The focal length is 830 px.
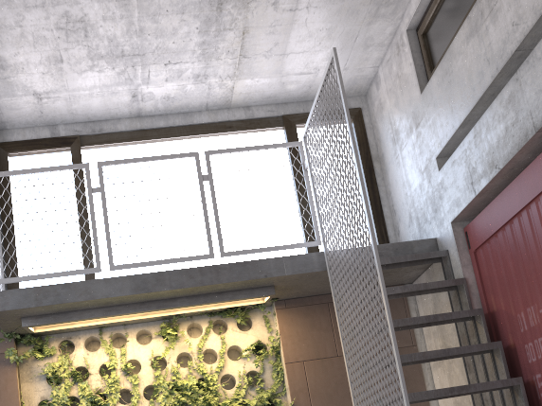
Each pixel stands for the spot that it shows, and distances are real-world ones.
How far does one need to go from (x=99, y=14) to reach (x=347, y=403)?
12.5ft

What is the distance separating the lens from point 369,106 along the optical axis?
27.8 feet

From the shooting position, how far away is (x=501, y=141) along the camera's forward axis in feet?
18.4

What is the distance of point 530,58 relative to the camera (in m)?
5.14

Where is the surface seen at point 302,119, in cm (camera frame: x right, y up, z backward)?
(31, 81, -833)

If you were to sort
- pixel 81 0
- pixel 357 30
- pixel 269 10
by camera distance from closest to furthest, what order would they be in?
pixel 81 0
pixel 269 10
pixel 357 30

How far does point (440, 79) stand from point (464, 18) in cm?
55

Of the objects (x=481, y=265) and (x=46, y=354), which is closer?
(x=481, y=265)

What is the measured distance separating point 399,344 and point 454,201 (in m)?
1.59

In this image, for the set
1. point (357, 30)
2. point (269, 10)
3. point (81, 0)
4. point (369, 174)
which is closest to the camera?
point (81, 0)

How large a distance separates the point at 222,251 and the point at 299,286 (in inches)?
32.4

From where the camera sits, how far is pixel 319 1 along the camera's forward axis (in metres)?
6.84

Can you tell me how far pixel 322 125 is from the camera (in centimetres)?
631

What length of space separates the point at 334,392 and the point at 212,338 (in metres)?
1.19

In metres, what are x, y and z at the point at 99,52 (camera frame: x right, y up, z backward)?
(-1.42, 1.23, -6.97)

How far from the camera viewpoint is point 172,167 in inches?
315

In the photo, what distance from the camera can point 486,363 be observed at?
619 centimetres

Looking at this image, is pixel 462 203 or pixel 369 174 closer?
pixel 462 203

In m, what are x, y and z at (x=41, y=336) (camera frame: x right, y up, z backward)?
(-2.03, -1.18, -7.24)

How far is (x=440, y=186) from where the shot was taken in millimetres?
6777

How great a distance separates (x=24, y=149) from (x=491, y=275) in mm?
4420

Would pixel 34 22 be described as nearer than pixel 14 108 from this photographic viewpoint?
Yes

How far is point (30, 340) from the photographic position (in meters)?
7.12
